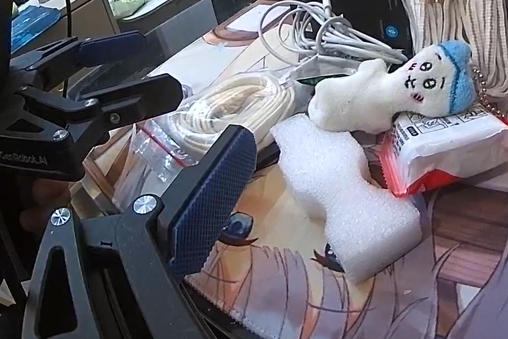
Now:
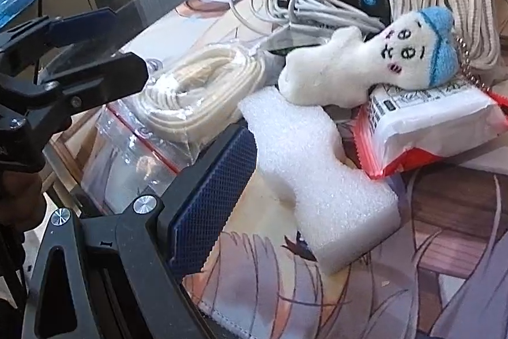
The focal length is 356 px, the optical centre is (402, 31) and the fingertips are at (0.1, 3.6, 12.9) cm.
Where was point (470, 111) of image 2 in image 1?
[486, 135]
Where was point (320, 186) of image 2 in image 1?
[348, 204]
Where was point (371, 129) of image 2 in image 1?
[396, 153]
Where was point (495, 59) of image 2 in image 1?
out of view
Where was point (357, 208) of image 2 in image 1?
[382, 223]
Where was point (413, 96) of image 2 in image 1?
[434, 123]
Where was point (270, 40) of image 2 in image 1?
[298, 70]
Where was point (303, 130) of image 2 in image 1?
[332, 154]
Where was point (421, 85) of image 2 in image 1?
[442, 113]
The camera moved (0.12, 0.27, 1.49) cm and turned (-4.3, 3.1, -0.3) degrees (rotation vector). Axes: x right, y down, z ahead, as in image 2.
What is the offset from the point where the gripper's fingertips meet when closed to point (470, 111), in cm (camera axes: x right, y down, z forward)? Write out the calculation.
Match in image 1: (486, 135)
Lens distortion: small
With the camera's turn undone = (486, 135) rotated by (4.3, -3.1, 0.3) degrees = (464, 106)
Disparity in x = 464 - 470 = -6 px, too small to triangulate
Estimated depth ≈ 13.5 cm
Right of the camera = (x - centre x) · depth / focal length = (470 - 402) · 13.5 / 356 = 2.6 cm
Down from the camera = (y - centre y) · depth / focal length = (111 - 31) · 13.5 / 356 = 3.0 cm
Offset = (right, down, depth) - fingertips = (2.6, 3.0, 13.5) - (0.1, 3.6, 12.9) = (2.5, -0.6, 0.6) cm
Between the fingers? maybe
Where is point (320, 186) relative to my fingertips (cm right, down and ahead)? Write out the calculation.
Match in image 1: (348, 204)
Lens distortion: too large to triangulate
Estimated depth ≈ 12.0 cm
Right of the camera ≈ -3.0 cm
Down from the camera ≈ 5.7 cm
Offset = (right, down, depth) - fingertips = (-3.0, 5.7, 12.0) - (0.1, 3.6, 12.9) = (-3.1, 2.1, -0.9) cm
Between the fingers? maybe
